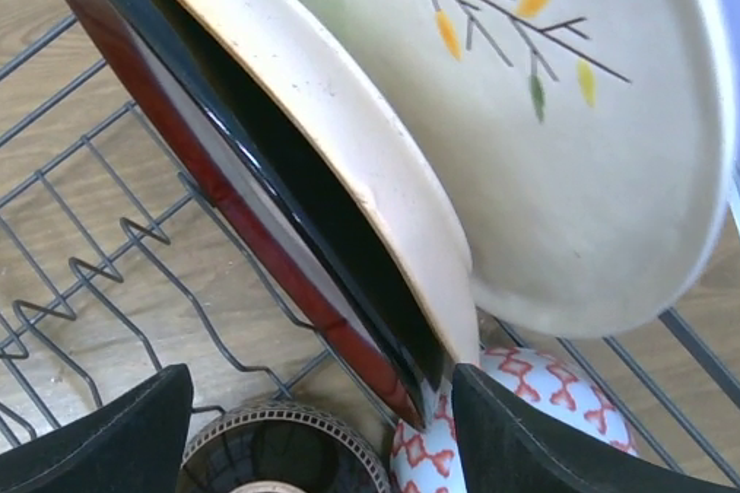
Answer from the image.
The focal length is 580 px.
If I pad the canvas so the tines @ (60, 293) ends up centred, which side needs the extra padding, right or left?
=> left
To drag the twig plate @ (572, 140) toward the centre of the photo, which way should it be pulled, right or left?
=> left
